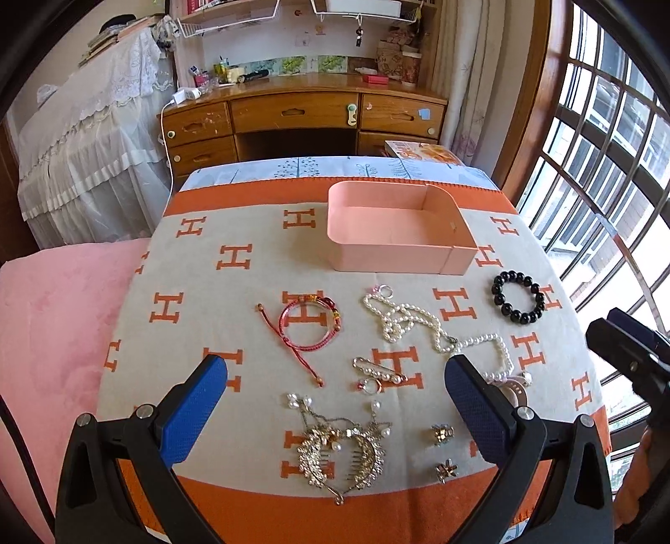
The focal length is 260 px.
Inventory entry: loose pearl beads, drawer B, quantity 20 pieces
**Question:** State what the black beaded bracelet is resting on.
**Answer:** The black beaded bracelet is resting on the patterned cloth that covers the table.

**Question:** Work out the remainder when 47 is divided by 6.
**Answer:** The remainder is 5.

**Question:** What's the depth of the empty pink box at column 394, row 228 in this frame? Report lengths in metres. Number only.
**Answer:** 0.360

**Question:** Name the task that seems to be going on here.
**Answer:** Sorting jewelry into a box

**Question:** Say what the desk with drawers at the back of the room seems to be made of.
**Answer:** It seems to be made of wood.

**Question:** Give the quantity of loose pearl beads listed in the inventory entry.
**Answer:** The entry lists 20 pieces.

